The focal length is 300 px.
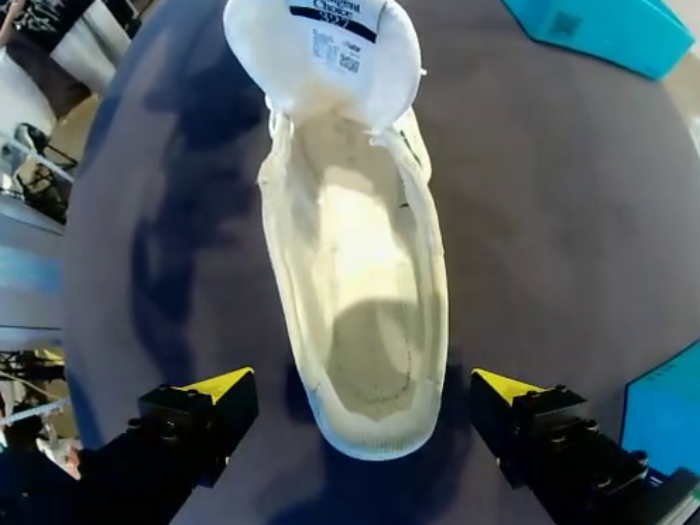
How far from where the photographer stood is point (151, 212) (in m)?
0.25

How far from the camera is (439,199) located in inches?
8.63

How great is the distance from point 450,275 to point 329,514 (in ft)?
0.74

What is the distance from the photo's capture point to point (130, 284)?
0.777ft

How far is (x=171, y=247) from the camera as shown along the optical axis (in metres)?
0.24

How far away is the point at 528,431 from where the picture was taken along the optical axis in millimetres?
60

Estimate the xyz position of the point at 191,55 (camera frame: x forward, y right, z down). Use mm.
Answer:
(287, -218, -279)

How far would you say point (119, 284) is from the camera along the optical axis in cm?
23.9

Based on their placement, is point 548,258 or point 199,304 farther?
point 199,304

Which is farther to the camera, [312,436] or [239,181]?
[239,181]

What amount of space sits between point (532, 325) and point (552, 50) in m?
0.34

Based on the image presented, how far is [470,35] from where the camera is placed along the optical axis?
248mm

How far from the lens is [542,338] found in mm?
193

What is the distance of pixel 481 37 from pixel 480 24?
3.1 centimetres

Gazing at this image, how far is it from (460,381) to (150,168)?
14.07 inches

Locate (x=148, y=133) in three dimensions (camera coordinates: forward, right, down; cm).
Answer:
(26.7, -23.8, -15.2)

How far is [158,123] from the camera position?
0.877 feet

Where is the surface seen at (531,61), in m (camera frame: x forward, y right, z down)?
(0.235, 0.205, -0.234)

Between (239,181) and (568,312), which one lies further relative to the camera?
(239,181)

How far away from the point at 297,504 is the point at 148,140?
40.1 centimetres

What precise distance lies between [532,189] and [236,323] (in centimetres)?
26.8
